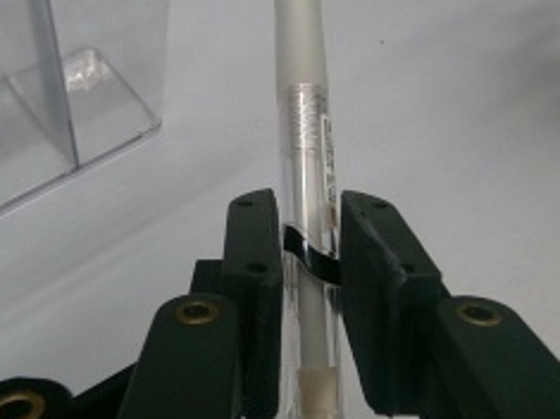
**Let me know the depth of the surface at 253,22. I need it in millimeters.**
272 millimeters

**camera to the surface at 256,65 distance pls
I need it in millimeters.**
257 millimeters

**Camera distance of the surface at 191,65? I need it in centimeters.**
24.7 centimeters

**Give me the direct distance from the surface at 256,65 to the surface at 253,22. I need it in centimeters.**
3.0 centimeters

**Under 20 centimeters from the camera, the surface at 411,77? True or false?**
False

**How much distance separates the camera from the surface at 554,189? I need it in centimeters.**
26.1 centimeters

